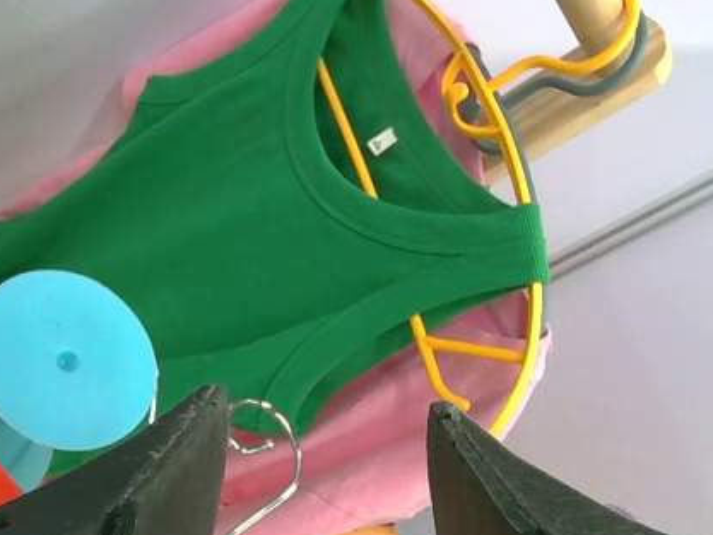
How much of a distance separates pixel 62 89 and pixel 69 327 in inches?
15.25

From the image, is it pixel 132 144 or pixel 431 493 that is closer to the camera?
pixel 431 493

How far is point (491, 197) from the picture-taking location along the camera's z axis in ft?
1.28

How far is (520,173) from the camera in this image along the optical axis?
0.37 meters

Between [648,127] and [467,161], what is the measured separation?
0.52 metres

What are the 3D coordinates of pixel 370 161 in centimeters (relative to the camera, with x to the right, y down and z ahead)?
(0.8, -6.7, 43.8)

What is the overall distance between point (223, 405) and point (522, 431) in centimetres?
93.5

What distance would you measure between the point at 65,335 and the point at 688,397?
857 mm

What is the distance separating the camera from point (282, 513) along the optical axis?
0.40m

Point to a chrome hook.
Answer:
(298,460)

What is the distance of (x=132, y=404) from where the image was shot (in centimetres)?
26.3

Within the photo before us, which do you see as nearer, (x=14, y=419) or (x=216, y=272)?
(x=14, y=419)

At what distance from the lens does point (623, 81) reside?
38.3 cm

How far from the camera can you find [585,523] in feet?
0.25

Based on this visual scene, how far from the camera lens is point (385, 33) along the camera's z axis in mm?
461

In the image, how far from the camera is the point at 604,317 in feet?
3.26

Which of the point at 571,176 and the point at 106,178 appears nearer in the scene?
the point at 106,178

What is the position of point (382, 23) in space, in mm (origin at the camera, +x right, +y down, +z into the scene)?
(17, -164, 464)
